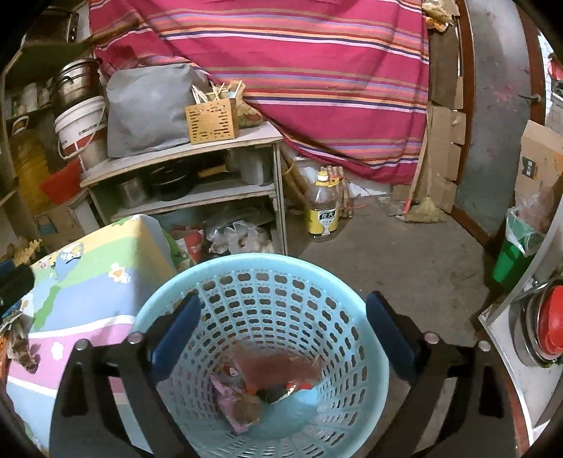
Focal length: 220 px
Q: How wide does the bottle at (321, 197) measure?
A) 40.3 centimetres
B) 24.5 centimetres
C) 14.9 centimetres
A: C
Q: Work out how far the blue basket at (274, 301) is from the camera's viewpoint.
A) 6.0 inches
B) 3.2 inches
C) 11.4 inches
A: C
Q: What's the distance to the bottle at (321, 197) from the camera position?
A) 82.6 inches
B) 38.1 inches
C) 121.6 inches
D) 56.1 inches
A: B
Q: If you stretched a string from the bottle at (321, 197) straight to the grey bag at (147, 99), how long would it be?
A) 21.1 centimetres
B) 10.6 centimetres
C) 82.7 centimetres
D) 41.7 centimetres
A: C
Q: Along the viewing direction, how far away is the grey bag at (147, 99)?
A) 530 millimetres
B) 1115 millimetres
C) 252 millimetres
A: A
